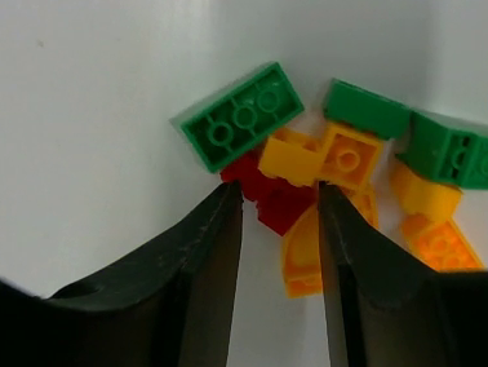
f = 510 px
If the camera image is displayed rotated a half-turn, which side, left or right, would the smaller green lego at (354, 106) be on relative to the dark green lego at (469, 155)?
right

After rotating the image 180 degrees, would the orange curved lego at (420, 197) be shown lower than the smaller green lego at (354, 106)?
no

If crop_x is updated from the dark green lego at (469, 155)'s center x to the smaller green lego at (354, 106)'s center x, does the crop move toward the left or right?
left

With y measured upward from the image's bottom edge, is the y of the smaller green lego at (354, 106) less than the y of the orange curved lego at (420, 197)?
no

